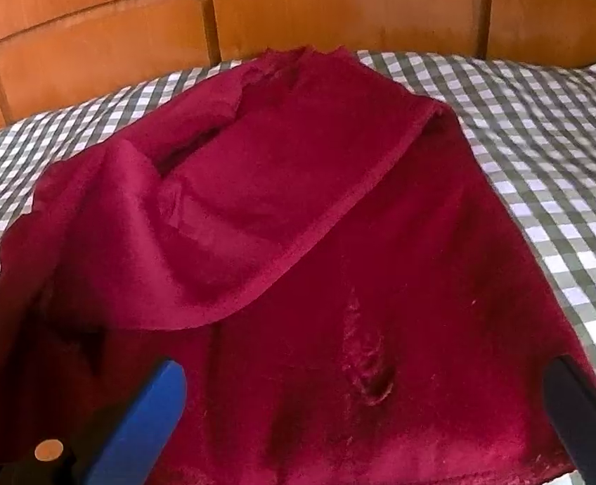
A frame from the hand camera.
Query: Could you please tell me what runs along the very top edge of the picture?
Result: It is a brown, wooden-looking panel with dark vertical seams.
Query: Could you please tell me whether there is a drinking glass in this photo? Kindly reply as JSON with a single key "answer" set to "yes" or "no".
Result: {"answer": "no"}
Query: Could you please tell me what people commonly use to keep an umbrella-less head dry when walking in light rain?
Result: A hood or a hat
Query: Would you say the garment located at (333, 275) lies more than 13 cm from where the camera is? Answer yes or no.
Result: yes
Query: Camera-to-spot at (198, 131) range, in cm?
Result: 37.2 cm
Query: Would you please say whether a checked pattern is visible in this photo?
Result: Yes, a checked pattern is visible.
